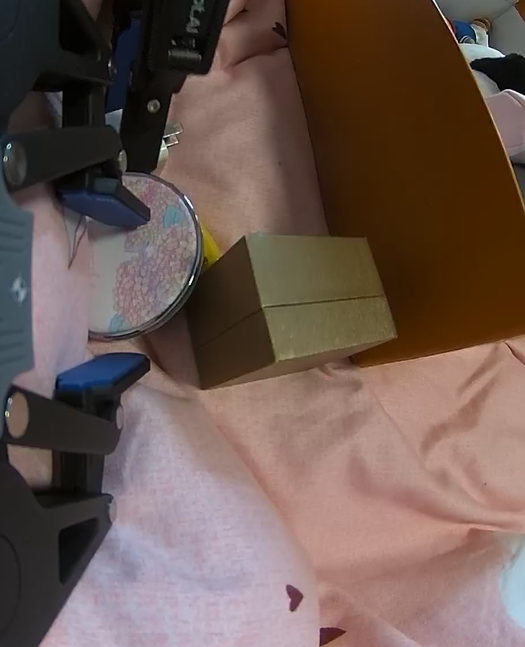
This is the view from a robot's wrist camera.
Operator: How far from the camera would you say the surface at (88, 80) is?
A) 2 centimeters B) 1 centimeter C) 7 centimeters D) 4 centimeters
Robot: C) 7 centimeters
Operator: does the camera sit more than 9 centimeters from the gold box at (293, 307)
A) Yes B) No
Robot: A) Yes
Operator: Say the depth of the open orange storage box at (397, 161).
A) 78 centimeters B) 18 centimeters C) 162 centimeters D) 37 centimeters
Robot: B) 18 centimeters
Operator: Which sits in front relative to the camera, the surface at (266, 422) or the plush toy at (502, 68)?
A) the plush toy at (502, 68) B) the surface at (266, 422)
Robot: B) the surface at (266, 422)
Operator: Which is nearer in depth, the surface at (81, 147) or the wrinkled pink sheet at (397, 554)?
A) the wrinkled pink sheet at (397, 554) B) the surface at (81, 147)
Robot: B) the surface at (81, 147)
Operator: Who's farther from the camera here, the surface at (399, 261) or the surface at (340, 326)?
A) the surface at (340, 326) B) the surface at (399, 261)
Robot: B) the surface at (399, 261)
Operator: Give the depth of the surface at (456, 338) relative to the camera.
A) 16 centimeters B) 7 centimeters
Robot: A) 16 centimeters
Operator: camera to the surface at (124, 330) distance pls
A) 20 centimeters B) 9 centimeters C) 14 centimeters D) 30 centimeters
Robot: C) 14 centimeters
